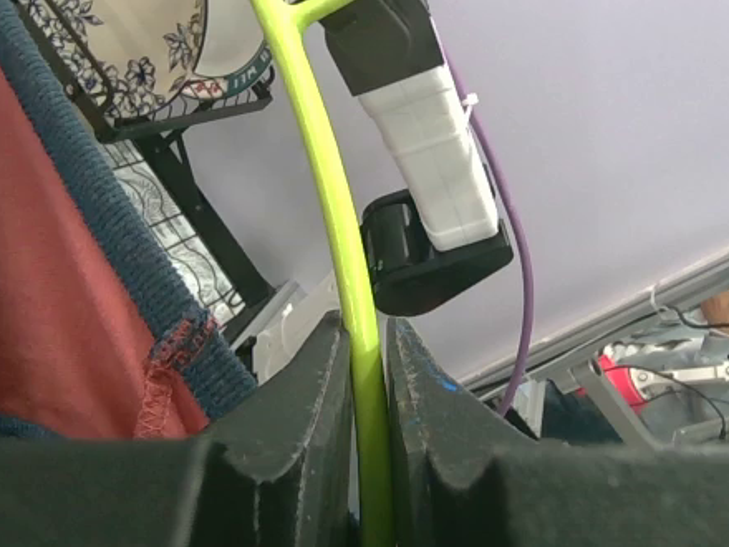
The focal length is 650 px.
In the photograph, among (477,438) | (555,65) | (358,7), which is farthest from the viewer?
(555,65)

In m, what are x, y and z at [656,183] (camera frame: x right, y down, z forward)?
(0.360, -0.111, 0.786)

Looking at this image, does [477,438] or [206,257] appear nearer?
[477,438]

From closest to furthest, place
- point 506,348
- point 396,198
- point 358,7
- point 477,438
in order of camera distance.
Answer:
point 477,438 → point 358,7 → point 396,198 → point 506,348

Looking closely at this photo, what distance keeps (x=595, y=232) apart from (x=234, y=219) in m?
0.537

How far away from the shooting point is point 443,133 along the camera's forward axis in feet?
1.362

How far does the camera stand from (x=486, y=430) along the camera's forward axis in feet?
0.264

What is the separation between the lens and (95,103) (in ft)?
1.845

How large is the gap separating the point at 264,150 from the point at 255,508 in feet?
3.032

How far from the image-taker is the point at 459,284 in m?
0.537

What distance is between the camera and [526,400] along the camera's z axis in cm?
133.4

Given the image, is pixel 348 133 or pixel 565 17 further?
pixel 348 133

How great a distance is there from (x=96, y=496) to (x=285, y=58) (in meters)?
0.110

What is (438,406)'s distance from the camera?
89mm

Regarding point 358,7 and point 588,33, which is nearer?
point 358,7

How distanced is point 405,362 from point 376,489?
27 mm

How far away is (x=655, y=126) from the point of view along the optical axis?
75.4 centimetres

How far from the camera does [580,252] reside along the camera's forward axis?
86.2 cm

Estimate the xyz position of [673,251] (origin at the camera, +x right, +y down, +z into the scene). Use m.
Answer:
(0.396, -0.029, 0.822)

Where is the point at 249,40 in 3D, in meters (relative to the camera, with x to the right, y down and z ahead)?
(-0.121, -0.245, 0.676)

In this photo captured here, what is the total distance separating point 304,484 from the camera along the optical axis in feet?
0.208

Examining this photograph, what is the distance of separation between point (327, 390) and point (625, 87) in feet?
2.473

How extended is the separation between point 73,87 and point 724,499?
0.613m
